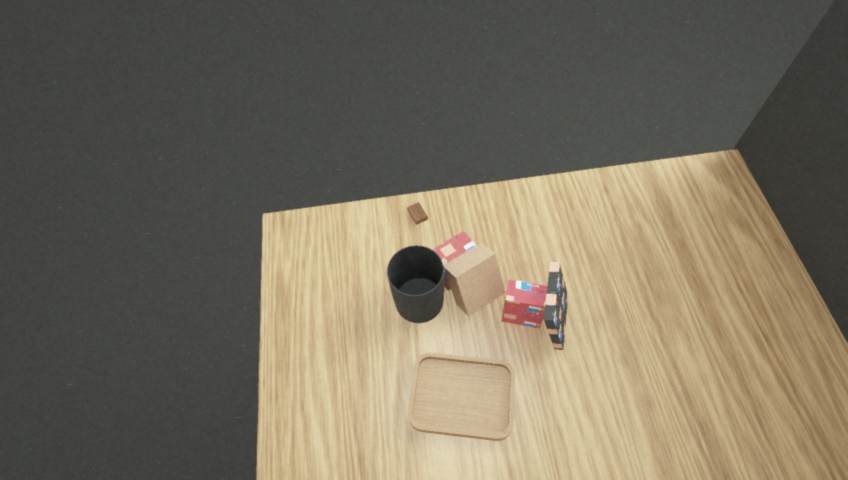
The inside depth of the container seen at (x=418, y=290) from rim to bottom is 13.0 cm.
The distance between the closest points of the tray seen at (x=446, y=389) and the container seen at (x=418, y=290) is 6.8 cm.
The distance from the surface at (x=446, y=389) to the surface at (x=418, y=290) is 21.3 cm.
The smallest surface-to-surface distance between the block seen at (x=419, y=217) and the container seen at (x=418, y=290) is 13.2 cm.
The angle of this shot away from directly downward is 31 deg.
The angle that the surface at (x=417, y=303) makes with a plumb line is 0 deg.
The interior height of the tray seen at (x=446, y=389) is 1.3 cm.
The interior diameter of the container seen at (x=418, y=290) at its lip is 10.2 cm.
